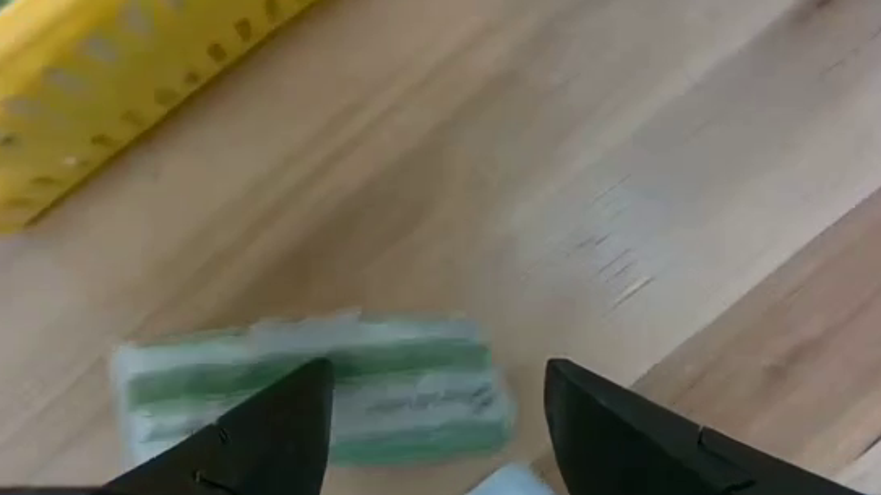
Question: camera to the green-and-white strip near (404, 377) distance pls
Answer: It's about 0.112 meters away.

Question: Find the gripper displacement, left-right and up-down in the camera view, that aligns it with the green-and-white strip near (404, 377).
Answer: Needs 0.007 meters left and 0.001 meters up to point at the green-and-white strip near (404, 377).

